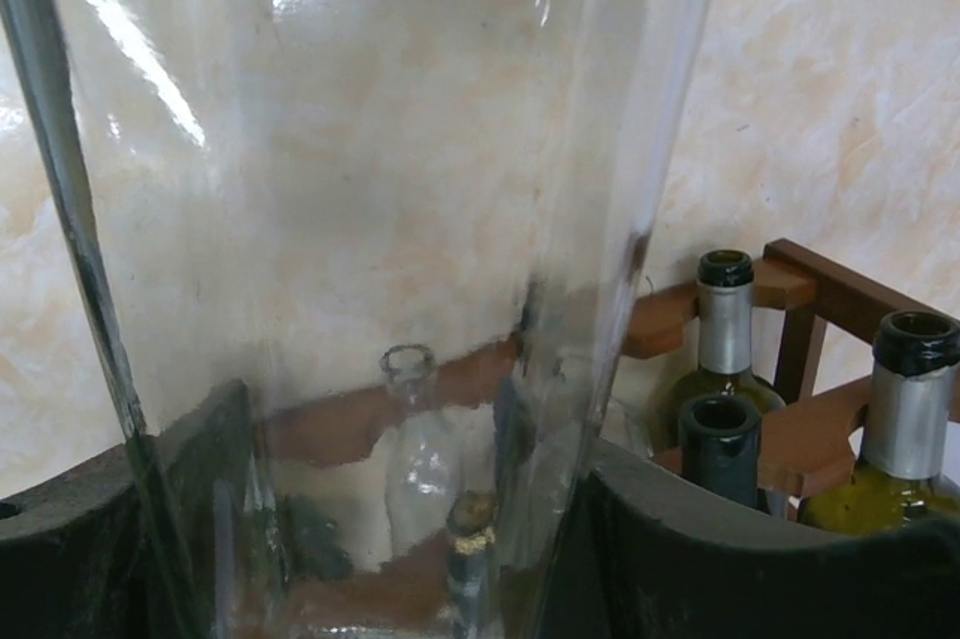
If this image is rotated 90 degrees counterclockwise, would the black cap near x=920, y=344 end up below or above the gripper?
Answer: above
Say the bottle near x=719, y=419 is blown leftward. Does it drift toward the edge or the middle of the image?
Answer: the middle
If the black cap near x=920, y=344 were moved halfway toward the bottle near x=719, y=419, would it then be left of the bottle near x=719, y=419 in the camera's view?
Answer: no
